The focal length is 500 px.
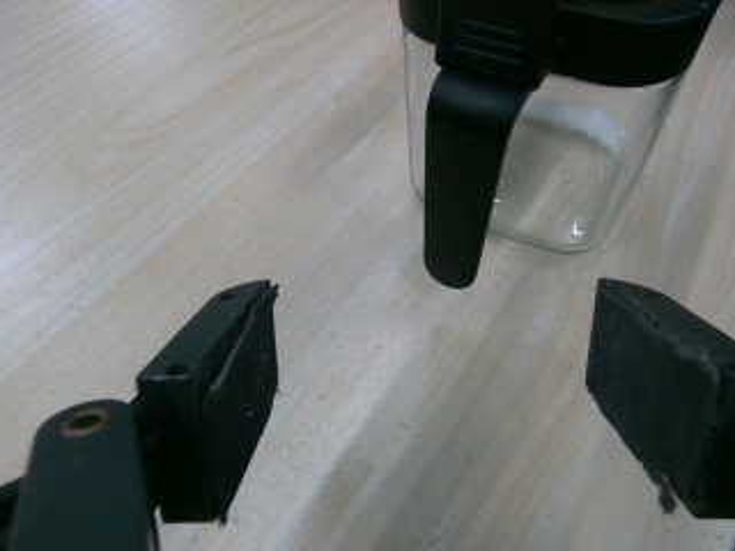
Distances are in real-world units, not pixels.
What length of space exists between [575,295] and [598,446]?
1.91 inches

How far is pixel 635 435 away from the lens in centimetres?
8.2

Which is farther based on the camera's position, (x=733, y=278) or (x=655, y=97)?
(x=733, y=278)

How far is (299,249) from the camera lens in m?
0.177

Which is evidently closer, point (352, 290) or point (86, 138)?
point (352, 290)

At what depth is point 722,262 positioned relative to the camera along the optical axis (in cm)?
15.8

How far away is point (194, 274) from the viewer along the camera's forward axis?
0.174m

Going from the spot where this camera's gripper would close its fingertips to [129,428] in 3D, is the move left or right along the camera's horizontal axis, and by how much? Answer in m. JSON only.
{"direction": "left", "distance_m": 0.046}

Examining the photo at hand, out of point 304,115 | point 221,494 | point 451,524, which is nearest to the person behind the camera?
point 221,494

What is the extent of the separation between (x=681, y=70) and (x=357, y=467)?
12.6cm

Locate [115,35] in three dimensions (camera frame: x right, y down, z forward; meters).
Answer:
(-0.135, -0.129, 0.274)

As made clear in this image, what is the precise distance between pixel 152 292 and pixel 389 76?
0.142 meters

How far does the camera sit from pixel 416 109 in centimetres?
14.8

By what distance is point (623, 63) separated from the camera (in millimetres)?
106

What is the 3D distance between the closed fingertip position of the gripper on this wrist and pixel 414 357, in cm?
4.1

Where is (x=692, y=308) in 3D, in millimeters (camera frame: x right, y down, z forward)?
(102, 10, 150)

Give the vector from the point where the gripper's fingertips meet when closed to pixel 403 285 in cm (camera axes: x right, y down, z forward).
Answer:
(-0.4, -0.4, 5.2)

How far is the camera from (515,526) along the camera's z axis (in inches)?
4.77

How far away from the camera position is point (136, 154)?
0.214 meters

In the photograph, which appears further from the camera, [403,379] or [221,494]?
[403,379]

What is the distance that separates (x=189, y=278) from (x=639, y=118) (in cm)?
14.5

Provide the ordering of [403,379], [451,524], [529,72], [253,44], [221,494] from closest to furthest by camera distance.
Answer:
[221,494] → [529,72] → [451,524] → [403,379] → [253,44]

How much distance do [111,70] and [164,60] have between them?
0.026m

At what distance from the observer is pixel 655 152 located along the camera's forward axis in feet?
0.622

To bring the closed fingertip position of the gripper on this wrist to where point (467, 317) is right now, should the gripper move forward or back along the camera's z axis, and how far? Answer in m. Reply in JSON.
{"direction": "forward", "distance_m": 0.043}

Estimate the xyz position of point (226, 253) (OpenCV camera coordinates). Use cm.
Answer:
(-4.9, -0.8, 17.9)

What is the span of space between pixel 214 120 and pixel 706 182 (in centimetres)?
20.2
